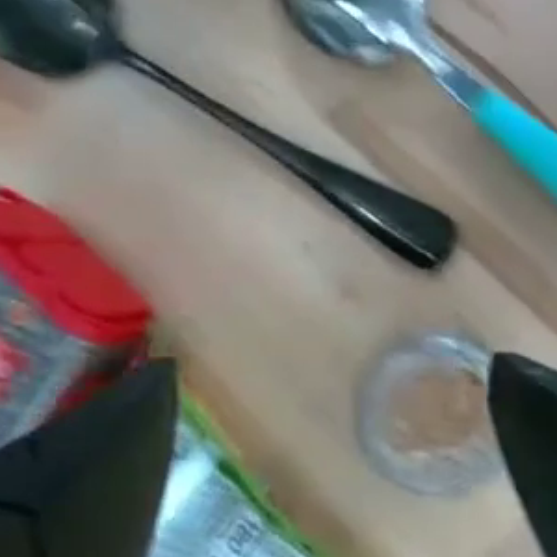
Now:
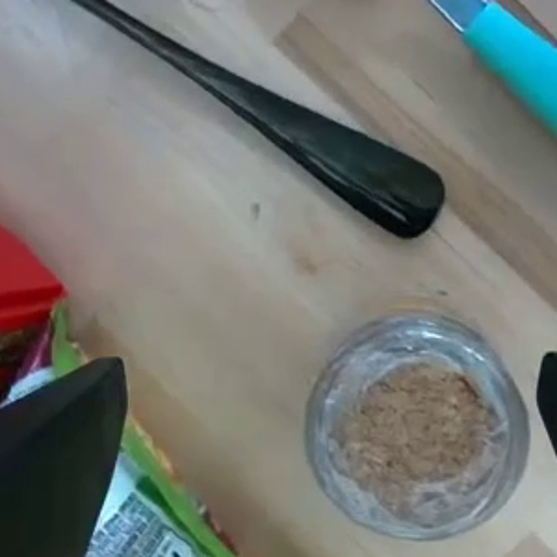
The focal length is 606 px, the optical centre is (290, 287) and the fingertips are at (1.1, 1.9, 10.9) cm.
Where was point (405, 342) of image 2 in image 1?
[426, 347]
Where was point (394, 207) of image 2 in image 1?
[418, 245]
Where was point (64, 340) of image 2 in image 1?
[158, 352]
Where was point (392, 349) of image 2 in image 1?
[417, 353]
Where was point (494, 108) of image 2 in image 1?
[496, 168]
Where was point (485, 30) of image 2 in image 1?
[488, 110]
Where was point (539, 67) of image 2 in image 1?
[530, 139]
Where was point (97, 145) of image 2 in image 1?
[182, 198]
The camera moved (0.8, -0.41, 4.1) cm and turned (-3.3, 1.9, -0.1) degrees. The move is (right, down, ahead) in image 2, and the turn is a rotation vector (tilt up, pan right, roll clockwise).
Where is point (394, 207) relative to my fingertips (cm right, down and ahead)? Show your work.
In image 1: (418, 245)
Lens distortion: small
With the camera's turn undone = (418, 245) rotated by (3.3, -1.9, 0.1) degrees = (398, 210)
Disparity in x = 398 - 394 = 4 px, too small to triangulate
Estimated depth ≈ 15.1 cm
Right of the camera = (x - centre x) * depth / focal length = (394 - 290) * 15.1 / 606 = 2.6 cm
Down from the camera = (y - centre y) * depth / focal length = (207 - 287) * 15.1 / 606 = -2.0 cm
From the fingertips = (right, down, depth) - fingertips = (2.6, -2.0, 15.1) - (1.1, 1.9, 10.9) = (1.5, -3.9, 4.2) cm
Between the fingers? no
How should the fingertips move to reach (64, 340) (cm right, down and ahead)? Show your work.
In image 1: (158, 352)
Lens distortion: small
With the camera's turn undone = (158, 352) rotated by (3.3, -1.9, 0.1) degrees = (137, 317)
Disparity in x = 137 - 64 = 73 px
Pixels from centre = 137 - 290 = -153 px
Depth = (focal length * move right - pixels from centre * move ahead) / disparity = (606 * 0.8 - (-153) * 4.1) / 73 = (484.8 - (-627.3)) / 73 = 1112.1 / 73 = 15.2 cm
Right of the camera = (x - centre x) * depth / focal length = (64 - 290) * 15.2 / 606 = -5.7 cm
Down from the camera = (y - centre y) * depth / focal length = (340 - 287) * 15.2 / 606 = 1.3 cm
From the fingertips = (right, down, depth) - fingertips = (-5.7, 1.3, 15.2) - (1.1, 1.9, 10.9) = (-6.8, -0.6, 4.3) cm
Between the fingers? no
